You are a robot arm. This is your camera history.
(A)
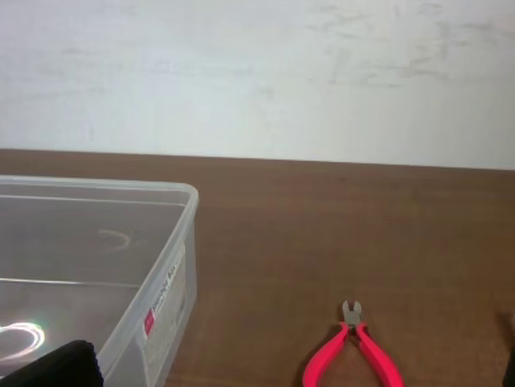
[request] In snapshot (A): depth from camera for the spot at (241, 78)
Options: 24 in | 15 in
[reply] 24 in
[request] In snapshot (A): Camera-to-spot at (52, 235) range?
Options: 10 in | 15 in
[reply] 15 in
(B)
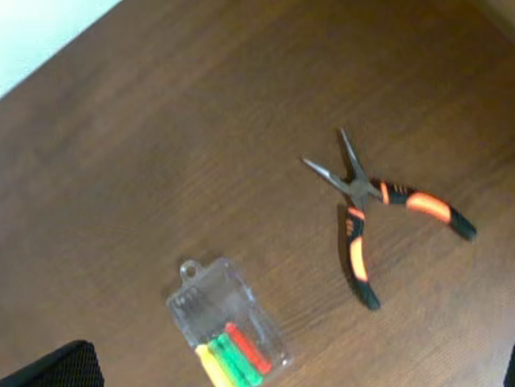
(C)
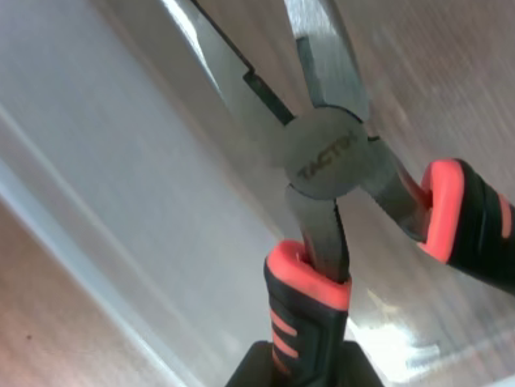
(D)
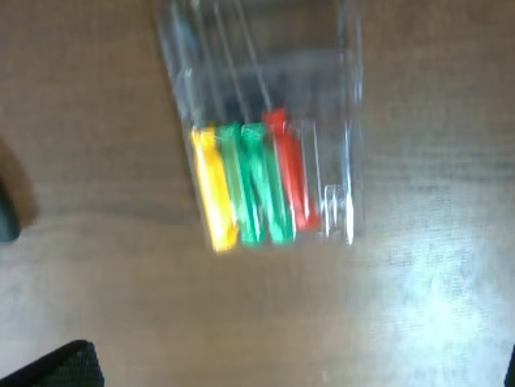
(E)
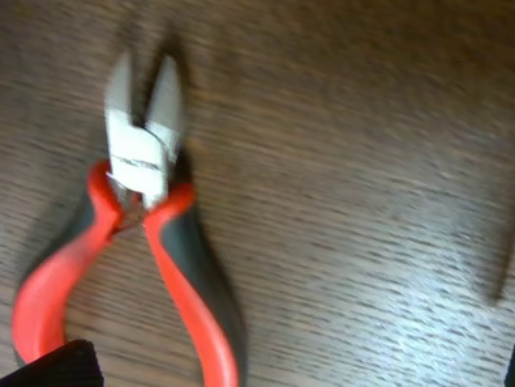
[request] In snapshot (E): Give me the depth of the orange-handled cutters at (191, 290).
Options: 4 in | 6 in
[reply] 4 in
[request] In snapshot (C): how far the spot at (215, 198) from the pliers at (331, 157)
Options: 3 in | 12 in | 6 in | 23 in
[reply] 6 in
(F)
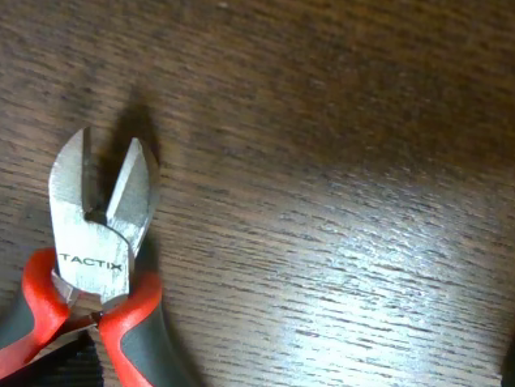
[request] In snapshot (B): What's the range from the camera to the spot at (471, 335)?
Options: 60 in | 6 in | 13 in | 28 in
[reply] 13 in
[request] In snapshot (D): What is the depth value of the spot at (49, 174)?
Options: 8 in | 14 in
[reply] 8 in
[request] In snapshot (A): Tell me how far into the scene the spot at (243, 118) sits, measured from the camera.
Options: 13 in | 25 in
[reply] 25 in
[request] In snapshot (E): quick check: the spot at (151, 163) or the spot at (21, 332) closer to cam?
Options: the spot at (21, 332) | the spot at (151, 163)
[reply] the spot at (151, 163)
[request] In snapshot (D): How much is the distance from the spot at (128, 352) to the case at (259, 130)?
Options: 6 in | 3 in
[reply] 6 in
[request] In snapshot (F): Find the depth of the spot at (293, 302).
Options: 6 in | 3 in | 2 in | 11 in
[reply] 3 in
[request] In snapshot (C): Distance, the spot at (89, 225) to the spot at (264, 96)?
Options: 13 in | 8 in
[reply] 8 in
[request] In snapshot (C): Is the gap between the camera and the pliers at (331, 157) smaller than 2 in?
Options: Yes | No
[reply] No
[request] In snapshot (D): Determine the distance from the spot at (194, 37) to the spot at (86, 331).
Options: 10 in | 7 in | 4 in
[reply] 7 in
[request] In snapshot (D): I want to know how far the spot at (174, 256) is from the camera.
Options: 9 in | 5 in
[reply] 9 in
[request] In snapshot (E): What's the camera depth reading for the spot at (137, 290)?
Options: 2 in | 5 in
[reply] 5 in
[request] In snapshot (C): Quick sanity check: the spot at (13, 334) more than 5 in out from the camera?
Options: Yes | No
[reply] Yes
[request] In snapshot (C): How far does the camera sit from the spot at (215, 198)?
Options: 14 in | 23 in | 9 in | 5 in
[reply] 9 in
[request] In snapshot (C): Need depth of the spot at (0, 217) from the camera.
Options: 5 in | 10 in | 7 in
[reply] 10 in
